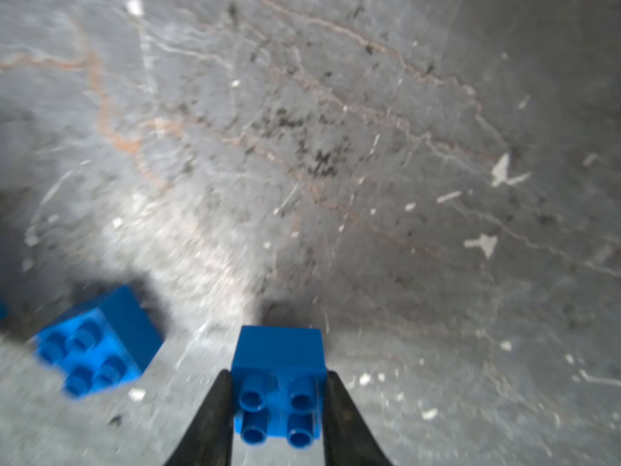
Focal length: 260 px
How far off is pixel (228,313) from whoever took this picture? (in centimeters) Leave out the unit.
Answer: 11.0
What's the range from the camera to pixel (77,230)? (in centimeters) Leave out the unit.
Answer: 9.6
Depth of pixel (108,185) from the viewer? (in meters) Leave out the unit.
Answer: 0.091
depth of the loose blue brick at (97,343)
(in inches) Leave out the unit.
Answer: 3.4
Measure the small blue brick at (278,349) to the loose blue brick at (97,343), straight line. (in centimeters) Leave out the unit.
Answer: 6.6
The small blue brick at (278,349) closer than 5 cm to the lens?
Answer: No.
